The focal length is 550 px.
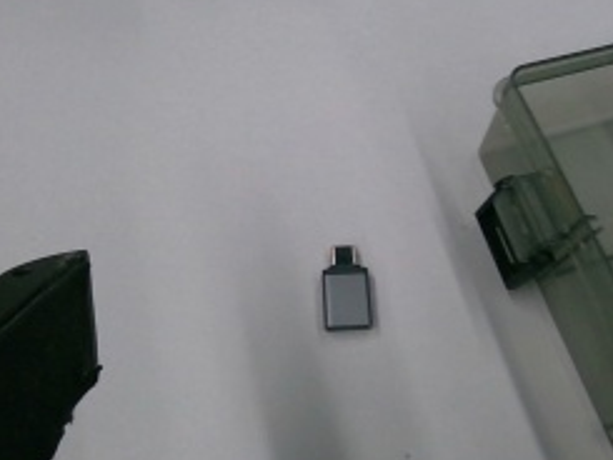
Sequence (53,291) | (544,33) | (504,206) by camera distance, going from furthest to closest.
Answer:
(544,33) > (504,206) > (53,291)

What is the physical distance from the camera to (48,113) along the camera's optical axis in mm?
203

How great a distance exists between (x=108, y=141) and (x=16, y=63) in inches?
2.23

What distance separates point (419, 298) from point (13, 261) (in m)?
0.134

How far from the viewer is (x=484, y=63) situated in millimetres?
205

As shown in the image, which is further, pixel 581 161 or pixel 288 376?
pixel 581 161

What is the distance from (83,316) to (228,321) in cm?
8.9

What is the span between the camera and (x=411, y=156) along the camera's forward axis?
0.190m

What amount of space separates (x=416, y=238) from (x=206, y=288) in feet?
0.230

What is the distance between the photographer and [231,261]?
0.583ft

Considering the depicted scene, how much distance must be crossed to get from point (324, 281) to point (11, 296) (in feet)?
0.347

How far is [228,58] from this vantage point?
21.0 cm

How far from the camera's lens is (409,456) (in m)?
0.153

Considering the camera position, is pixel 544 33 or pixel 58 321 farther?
pixel 544 33

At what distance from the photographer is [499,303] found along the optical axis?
0.169 meters

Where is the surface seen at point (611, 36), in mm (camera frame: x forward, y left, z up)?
(208, -117, 75)

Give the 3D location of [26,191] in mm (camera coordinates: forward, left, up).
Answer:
(191, 99, 14)

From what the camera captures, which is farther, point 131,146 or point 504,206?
point 131,146

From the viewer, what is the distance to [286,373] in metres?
0.163

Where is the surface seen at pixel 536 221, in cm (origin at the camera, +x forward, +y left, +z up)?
(14.5, -6.1, 0.2)

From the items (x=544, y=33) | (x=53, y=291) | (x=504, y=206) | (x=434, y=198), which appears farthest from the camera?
(x=544, y=33)

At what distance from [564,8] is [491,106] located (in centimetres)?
5.8

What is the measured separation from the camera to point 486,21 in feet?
0.697
